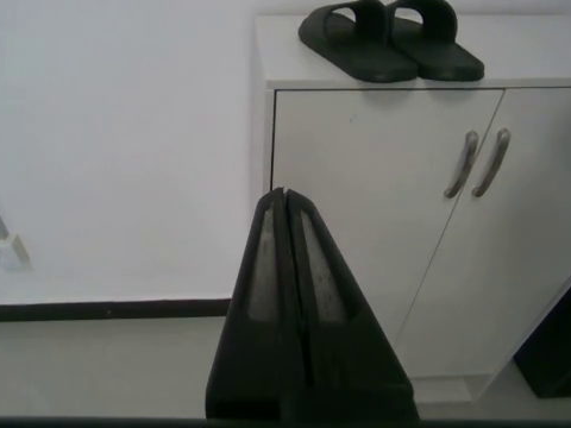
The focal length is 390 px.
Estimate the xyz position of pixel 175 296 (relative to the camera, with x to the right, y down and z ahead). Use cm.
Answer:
(-31.5, 23.4, 105.5)

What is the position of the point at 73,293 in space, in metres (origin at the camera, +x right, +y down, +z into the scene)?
(-0.587, 0.218, 0.999)

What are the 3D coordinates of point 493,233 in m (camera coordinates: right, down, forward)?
(0.328, 0.032, 0.636)

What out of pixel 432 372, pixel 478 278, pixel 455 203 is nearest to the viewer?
pixel 455 203

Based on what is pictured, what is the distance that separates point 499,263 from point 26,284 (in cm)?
110.0

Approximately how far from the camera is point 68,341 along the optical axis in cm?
101.0

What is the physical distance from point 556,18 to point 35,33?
3.075ft

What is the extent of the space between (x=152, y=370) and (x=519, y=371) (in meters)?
1.03

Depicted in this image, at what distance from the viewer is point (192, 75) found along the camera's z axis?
714 mm

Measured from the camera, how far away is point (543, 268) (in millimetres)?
709

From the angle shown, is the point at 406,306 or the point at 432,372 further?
the point at 432,372

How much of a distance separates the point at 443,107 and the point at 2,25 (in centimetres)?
72.2

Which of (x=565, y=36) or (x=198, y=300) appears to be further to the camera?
(x=198, y=300)

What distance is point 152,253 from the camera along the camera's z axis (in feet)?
3.13

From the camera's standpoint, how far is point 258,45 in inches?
20.80

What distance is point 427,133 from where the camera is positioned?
1.648ft

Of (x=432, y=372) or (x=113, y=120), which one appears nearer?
(x=113, y=120)

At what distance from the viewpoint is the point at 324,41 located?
1.599 feet

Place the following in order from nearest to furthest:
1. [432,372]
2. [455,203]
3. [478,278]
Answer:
[455,203] < [478,278] < [432,372]

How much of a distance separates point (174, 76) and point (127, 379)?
2.537ft

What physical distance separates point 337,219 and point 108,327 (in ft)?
2.70

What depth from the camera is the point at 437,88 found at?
1.530 feet

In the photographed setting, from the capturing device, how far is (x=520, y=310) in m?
0.78
